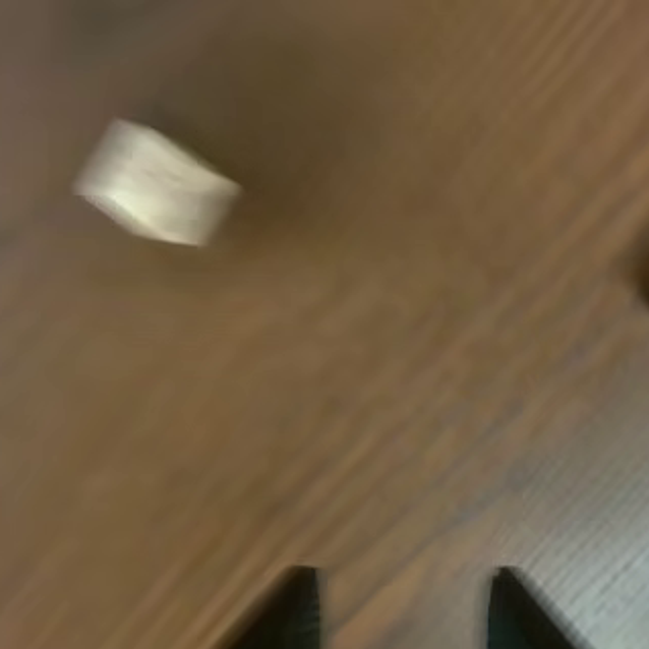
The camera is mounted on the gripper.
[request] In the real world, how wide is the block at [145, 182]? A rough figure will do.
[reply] 3 centimetres
